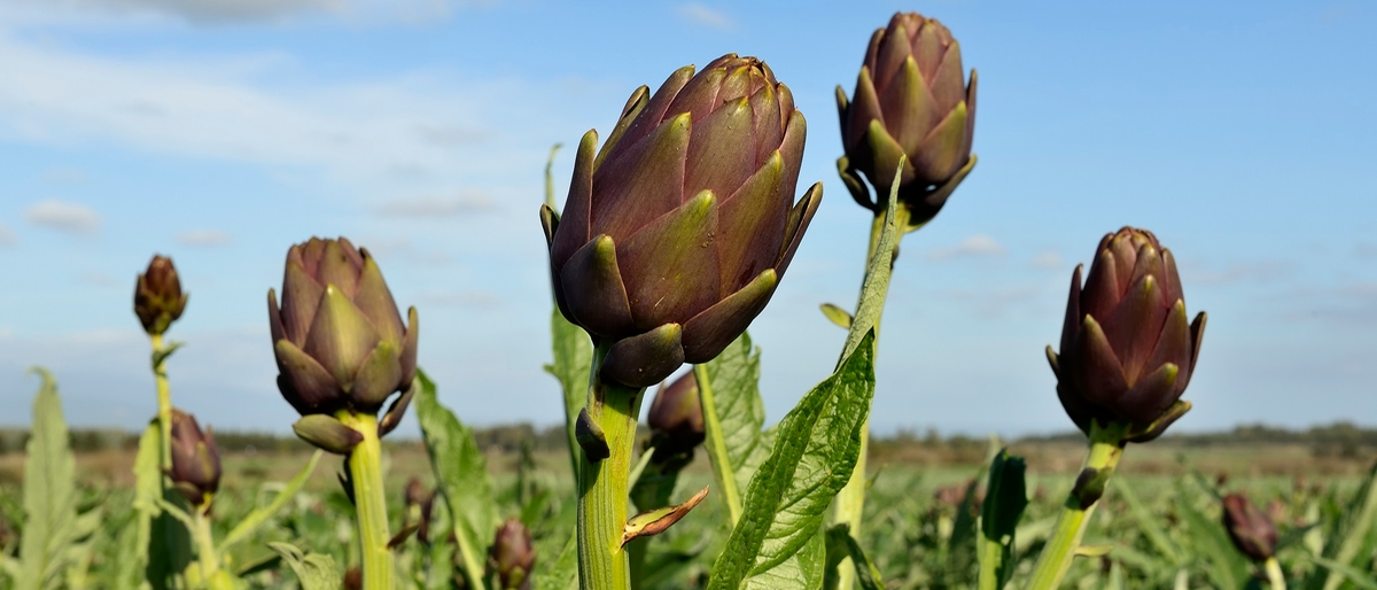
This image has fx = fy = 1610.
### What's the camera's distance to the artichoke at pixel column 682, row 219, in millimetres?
Approx. 501 millimetres

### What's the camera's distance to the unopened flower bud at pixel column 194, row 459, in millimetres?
Approx. 918 millimetres

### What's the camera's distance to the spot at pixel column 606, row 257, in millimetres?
Approx. 502 millimetres

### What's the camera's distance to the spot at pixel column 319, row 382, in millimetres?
Approx. 698 millimetres

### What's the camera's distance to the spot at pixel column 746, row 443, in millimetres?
Approx. 730 millimetres

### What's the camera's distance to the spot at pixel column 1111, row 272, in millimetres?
Approx. 719 millimetres

